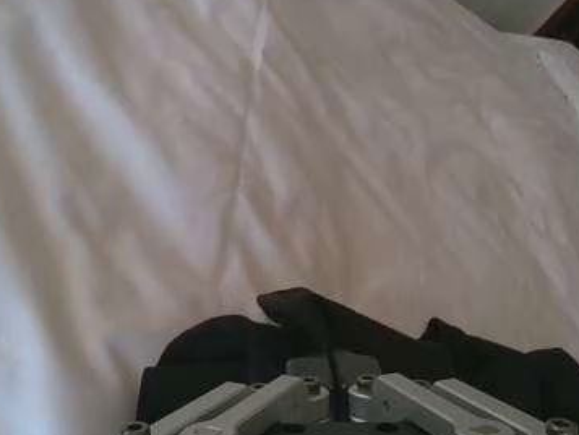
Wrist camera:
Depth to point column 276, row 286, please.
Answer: 42 cm
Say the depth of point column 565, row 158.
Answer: 99 cm
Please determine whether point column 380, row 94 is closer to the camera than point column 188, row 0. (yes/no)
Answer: no
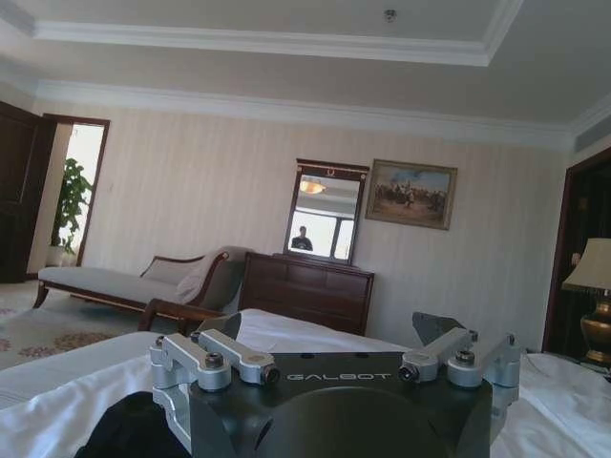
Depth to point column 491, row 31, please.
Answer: 245 cm
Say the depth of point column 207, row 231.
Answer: 397 cm
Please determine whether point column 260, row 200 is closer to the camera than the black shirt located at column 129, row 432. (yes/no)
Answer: no
